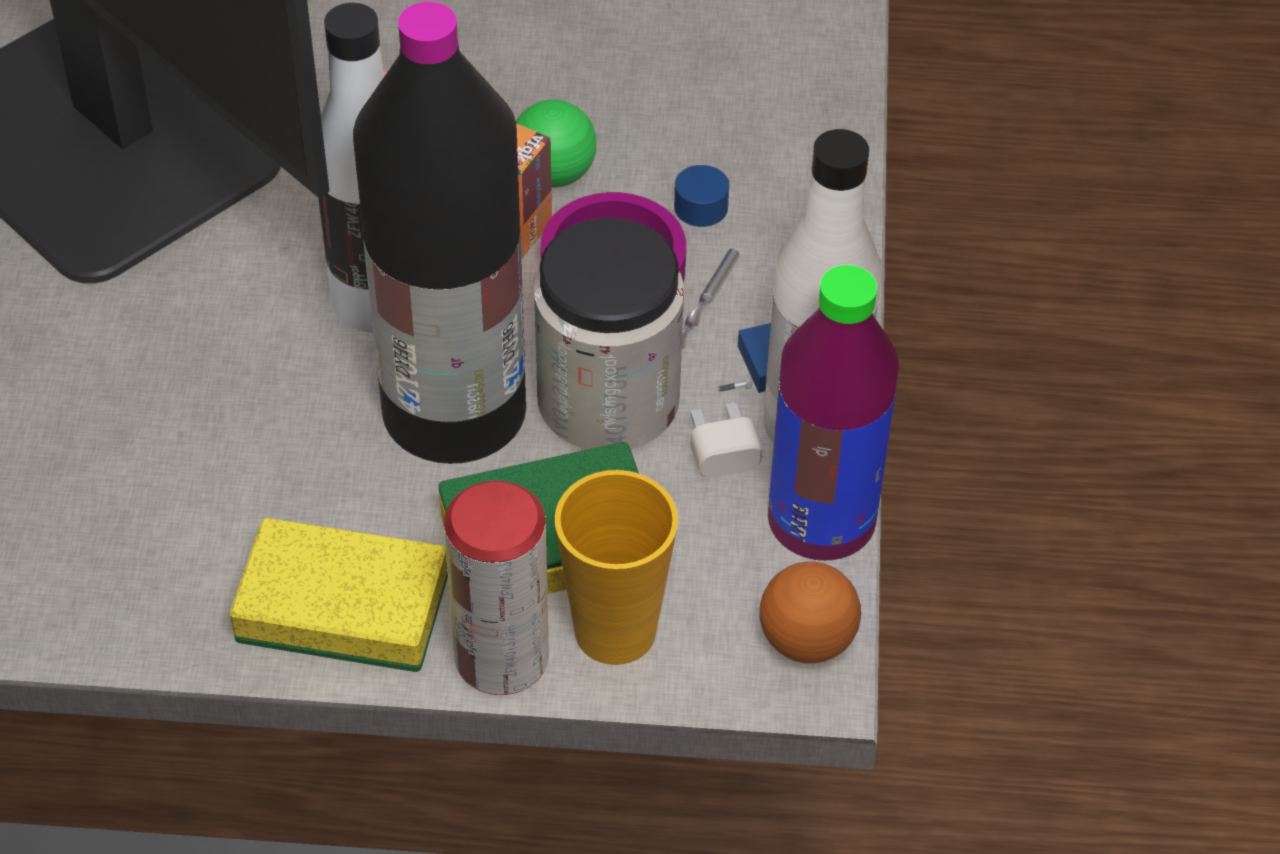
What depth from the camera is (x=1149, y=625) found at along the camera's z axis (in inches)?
86.76

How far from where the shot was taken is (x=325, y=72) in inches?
67.46

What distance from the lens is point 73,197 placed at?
162.2 cm

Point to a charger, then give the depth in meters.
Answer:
(725, 444), 1.482 meters

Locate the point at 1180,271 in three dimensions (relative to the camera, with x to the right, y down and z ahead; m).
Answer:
(0.531, -0.153, 2.470)

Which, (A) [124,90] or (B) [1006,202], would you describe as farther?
(B) [1006,202]

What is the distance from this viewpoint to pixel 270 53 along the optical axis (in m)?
1.375

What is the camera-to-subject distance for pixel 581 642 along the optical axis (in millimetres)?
1411

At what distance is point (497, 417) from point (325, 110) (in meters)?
0.205

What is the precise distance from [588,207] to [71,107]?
0.360 metres

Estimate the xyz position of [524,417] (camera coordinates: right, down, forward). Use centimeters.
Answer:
(-7.0, -0.6, 152.3)

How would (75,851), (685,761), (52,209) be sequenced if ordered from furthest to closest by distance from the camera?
(685,761) > (52,209) > (75,851)

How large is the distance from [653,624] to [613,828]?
0.708 m

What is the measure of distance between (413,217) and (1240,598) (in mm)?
1129

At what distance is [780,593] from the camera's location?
1.384 meters

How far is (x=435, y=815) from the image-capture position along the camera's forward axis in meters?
2.074

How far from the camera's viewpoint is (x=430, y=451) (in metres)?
1.495
